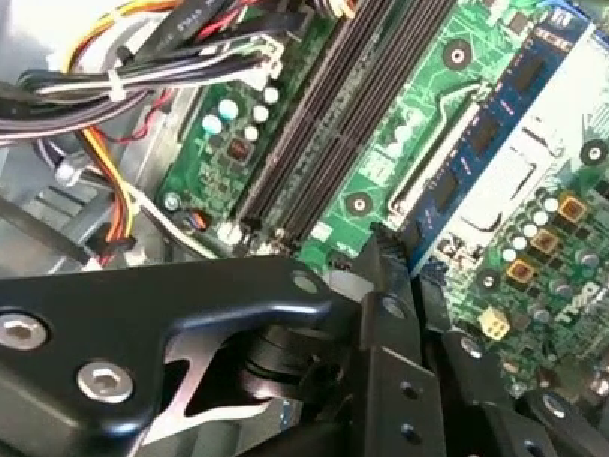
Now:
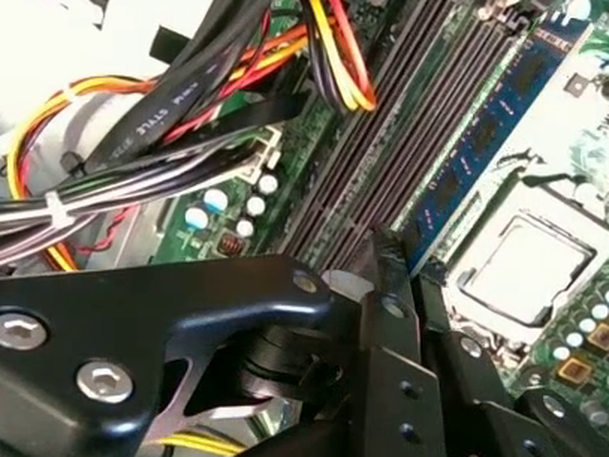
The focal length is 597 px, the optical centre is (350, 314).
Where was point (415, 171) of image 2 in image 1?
[388, 91]
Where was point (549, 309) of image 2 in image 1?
[499, 215]
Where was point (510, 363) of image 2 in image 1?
[468, 264]
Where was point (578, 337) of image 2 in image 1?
[522, 241]
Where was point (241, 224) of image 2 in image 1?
[248, 129]
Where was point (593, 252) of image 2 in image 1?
[533, 166]
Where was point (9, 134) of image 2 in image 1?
[58, 51]
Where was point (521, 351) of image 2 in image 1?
[476, 253]
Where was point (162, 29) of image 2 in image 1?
out of view
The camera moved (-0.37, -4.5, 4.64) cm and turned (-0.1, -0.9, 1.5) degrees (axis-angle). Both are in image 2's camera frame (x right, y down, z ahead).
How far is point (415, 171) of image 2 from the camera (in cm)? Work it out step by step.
Same point in image 1: (388, 91)
Lens distortion: small
Without the rotation = (388, 91) rotated by (0.1, 0.9, -1.5) degrees = (392, 89)
Disparity in y = 89 − 171 = -82 px
Pixels from centre = 89 − 314 = -225 px
Depth = (focal length × move down − pixels from centre × move ahead) / disparity = (597 × (-4.5) − (-225) × 4.64) / (-82) = (-2686.5 − (-1044)) / (-82) = -1642.5 / (-82) = 20.0 cm
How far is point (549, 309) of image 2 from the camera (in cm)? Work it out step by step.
Same point in image 1: (499, 215)
Lens distortion: small
Without the rotation = (499, 215) rotated by (0.1, 0.9, -1.5) degrees = (506, 210)
Disparity in y = 210 − 309 = -99 px
Pixels from centre = 210 − 314 = -104 px
Depth = (focal length × move down − pixels from centre × move ahead) / disparity = (597 × (-4.5) − (-104) × 4.64) / (-99) = (-2686.5 − (-482.56)) / (-99) = -2203.94 / (-99) = 22.3 cm
